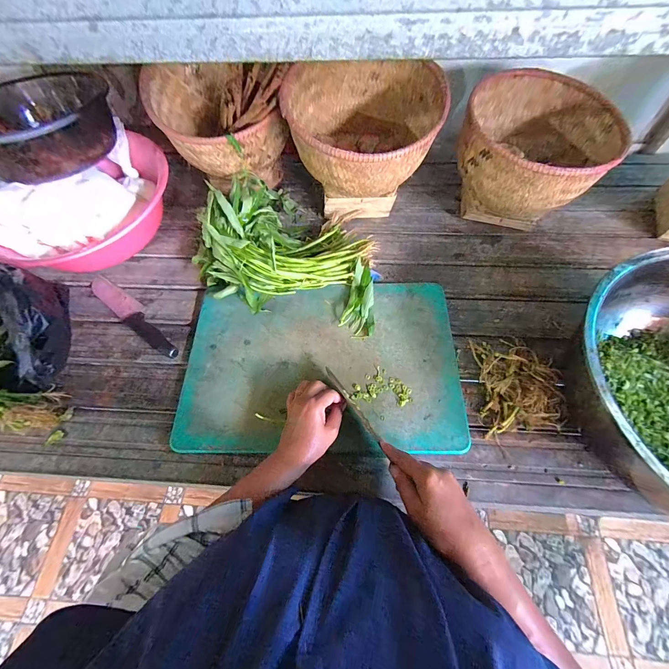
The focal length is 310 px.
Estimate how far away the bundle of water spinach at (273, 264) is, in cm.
56.9
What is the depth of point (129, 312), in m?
0.57
